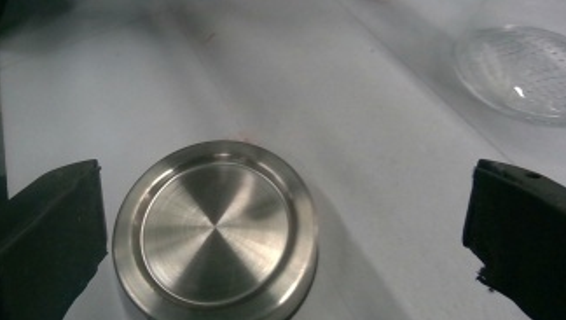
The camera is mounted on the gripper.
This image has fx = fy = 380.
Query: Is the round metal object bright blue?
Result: No, it's silver.
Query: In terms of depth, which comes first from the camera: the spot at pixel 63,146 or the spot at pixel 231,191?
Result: the spot at pixel 231,191
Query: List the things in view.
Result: Round silver metal object, clear round item, black gripper fingers, pale surface
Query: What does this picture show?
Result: A round, shiny silver metal object sits on a pale surface between two black gripper fingers, with a clear, round transparent item partly visible at the upper right.
